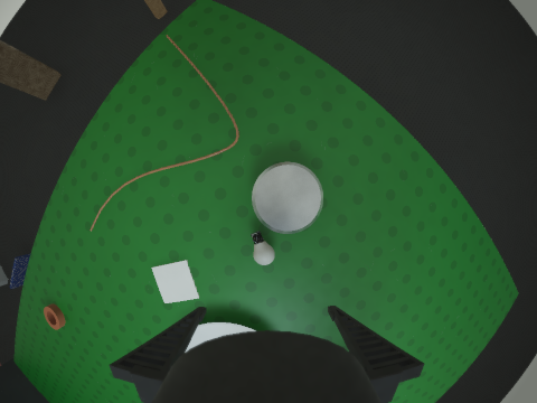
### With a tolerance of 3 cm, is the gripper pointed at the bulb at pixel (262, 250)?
Yes.

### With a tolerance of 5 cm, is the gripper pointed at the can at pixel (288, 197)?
No.

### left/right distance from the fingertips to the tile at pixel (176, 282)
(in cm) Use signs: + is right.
-12.9

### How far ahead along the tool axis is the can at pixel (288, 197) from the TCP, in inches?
4.9

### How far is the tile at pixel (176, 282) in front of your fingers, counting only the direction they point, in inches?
6.2

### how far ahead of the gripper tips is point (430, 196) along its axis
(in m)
0.158

